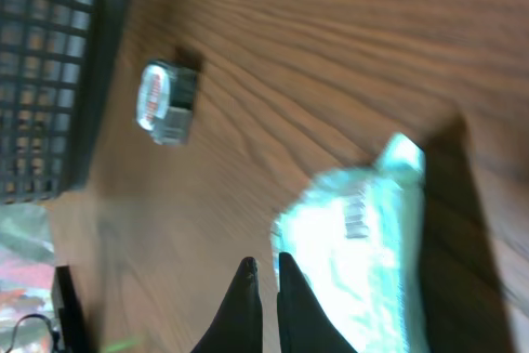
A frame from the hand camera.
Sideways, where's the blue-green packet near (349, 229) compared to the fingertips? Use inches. 1.3 in right
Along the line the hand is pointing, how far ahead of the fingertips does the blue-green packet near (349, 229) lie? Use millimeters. 36 mm
